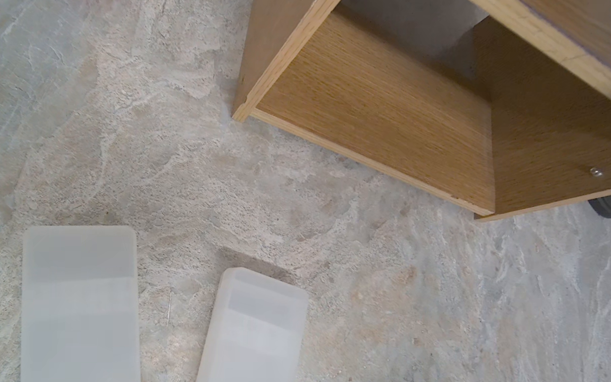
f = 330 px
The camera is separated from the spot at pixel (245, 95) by 268 mm.
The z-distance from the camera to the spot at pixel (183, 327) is 222 mm.
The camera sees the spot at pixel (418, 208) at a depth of 388 mm.
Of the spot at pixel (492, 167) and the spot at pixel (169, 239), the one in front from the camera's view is the spot at pixel (169, 239).
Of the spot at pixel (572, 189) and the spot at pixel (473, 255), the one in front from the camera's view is the spot at pixel (572, 189).
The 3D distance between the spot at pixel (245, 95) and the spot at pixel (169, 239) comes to 121 mm.
